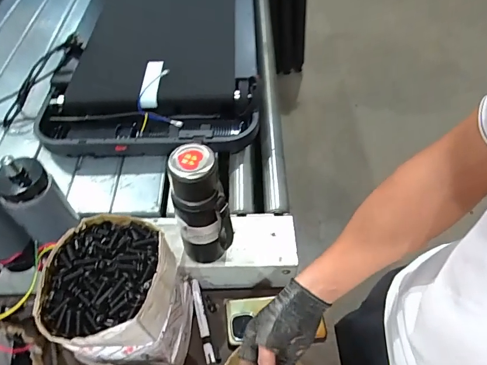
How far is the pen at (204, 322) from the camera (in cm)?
65.1
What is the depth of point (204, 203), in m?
0.525
